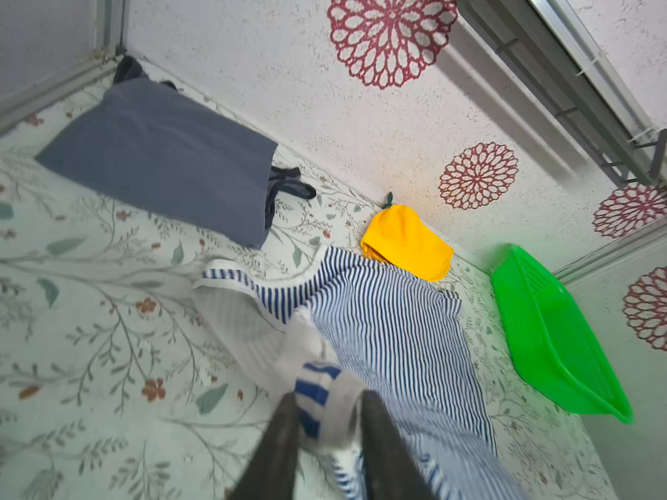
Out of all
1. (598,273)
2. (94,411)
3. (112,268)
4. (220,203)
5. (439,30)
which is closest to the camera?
(94,411)

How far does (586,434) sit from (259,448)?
0.789 m

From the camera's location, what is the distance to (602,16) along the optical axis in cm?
42.4

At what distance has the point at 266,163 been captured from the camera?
439mm

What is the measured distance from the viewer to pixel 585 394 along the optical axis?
1.709 feet

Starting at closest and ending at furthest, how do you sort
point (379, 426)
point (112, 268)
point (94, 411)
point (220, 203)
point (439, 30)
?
point (379, 426), point (94, 411), point (112, 268), point (220, 203), point (439, 30)

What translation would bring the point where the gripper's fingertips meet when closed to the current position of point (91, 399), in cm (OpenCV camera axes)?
(-19.1, 6.0, 12.8)

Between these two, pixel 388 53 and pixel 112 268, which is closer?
pixel 112 268

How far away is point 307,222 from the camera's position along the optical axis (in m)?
0.464

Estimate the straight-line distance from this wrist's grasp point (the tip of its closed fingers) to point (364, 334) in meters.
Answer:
0.307

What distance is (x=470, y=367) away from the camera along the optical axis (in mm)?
480

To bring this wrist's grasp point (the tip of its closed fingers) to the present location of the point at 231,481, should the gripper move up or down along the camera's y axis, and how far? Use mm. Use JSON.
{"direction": "down", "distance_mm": 134}

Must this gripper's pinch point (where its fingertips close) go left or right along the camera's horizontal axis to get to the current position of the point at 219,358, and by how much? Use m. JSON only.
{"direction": "left", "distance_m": 0.117}

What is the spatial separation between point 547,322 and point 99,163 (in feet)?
3.404

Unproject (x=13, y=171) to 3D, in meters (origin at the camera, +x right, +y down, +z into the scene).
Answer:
(-0.316, -0.073, 0.283)

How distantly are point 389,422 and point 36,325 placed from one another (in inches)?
11.72

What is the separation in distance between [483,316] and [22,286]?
0.697m

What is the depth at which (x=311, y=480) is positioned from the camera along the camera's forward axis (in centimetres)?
26.9

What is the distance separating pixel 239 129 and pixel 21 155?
242 mm

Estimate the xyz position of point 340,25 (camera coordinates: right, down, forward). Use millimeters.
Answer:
(13, -357, 471)

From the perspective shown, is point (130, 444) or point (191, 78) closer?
point (130, 444)

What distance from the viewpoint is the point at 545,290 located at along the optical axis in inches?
30.91

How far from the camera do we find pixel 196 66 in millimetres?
537

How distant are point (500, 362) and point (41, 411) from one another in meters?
0.642

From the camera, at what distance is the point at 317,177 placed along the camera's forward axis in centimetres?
55.0

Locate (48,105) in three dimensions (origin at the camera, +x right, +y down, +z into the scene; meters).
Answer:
(-0.346, -0.165, 0.346)

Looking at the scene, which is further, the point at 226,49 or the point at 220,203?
the point at 226,49
